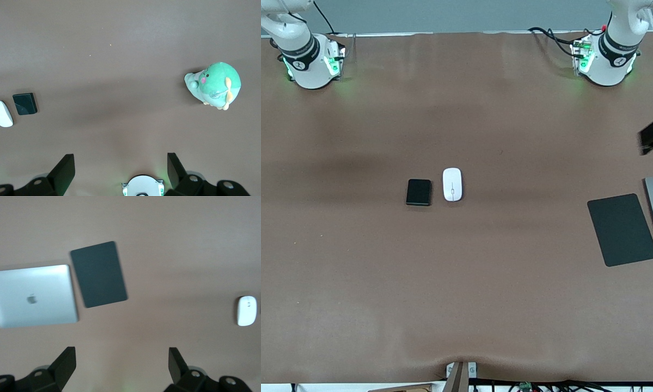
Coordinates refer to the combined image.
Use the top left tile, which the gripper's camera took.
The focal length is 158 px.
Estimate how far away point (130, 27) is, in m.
0.53
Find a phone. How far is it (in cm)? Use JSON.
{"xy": [24, 104], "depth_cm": 60.4}
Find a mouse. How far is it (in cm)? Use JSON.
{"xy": [5, 114], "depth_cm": 62.2}
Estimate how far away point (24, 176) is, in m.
0.72
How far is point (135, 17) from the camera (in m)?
0.52
